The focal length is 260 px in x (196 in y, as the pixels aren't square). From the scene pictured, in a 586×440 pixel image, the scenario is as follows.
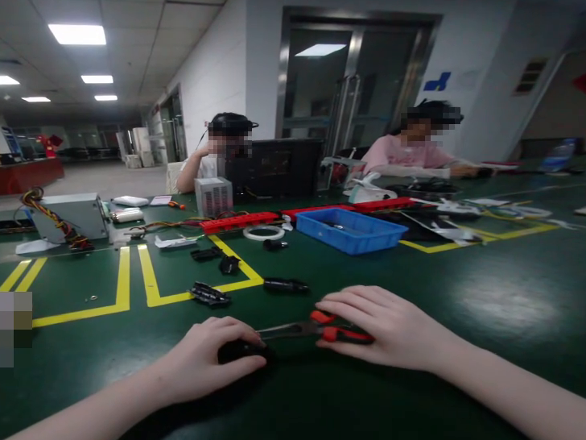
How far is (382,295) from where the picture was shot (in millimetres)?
323

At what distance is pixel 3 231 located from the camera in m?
0.55

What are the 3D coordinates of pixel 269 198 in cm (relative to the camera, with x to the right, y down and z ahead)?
(-9.6, -11.1, 103.9)

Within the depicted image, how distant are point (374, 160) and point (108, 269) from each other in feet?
5.48

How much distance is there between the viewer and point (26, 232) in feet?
1.95

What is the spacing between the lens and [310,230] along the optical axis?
26.29 inches

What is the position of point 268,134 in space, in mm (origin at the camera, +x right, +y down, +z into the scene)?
(-293, -1281, 3070)

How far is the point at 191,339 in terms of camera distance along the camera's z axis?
0.24 meters

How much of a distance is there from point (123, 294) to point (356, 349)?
1.104ft

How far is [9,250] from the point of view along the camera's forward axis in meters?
0.49

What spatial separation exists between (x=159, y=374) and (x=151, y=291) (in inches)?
8.26

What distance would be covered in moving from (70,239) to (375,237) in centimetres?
64.6

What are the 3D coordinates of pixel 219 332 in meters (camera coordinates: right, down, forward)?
(-0.075, 0.159, 0.258)

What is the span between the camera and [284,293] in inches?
16.28

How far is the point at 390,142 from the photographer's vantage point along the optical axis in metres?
1.90

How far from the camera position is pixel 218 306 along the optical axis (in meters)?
0.36
